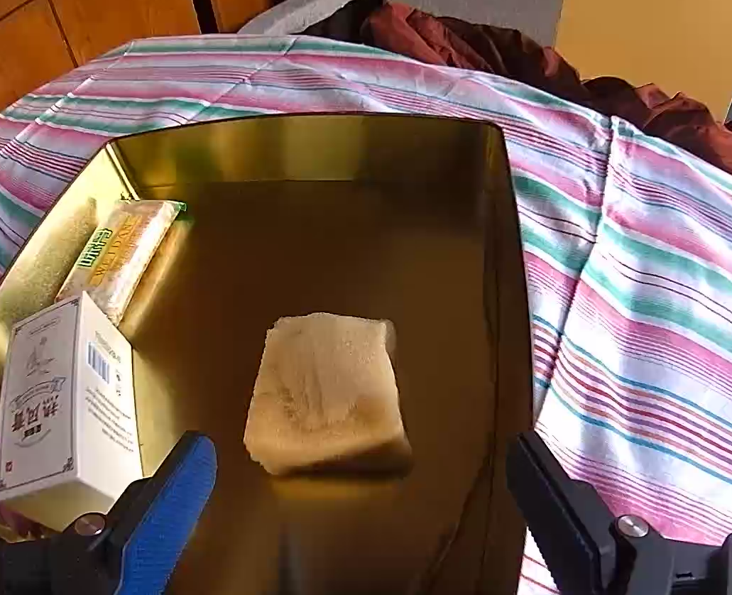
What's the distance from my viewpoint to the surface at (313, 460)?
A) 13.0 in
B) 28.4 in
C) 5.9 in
C
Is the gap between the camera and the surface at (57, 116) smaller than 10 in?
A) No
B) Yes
A
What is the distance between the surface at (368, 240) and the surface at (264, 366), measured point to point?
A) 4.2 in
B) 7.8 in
A
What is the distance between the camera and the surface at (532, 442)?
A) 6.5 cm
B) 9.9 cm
B
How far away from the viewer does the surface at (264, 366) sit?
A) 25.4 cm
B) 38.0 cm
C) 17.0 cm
C
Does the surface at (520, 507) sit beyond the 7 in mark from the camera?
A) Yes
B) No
B
